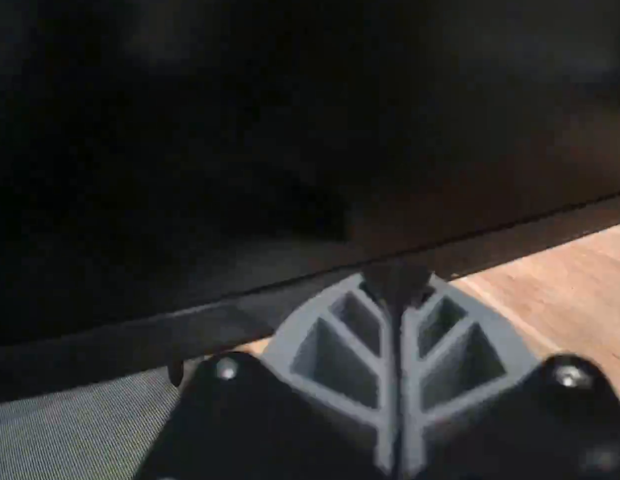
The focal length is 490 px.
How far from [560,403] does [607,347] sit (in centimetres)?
44.6

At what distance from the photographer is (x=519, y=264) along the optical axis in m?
0.610

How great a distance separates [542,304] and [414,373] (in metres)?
0.495

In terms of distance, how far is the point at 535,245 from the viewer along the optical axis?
16.2 cm

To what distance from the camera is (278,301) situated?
131 mm

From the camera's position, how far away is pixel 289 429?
7.5 centimetres

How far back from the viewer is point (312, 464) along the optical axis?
0.224 ft

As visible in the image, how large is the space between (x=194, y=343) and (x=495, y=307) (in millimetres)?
468

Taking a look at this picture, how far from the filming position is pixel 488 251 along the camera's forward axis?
154 mm

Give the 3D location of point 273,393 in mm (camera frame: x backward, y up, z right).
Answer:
(-82, -24, -6)

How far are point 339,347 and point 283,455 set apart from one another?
0.102 ft

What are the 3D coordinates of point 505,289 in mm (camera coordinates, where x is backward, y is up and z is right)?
(-557, -65, 228)

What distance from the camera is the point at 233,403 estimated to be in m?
0.080

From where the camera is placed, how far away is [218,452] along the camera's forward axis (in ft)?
0.236

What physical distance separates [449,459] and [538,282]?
1.836ft

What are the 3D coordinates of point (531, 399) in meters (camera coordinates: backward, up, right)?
(-0.072, -0.025, 0.033)

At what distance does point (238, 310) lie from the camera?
12.8 centimetres
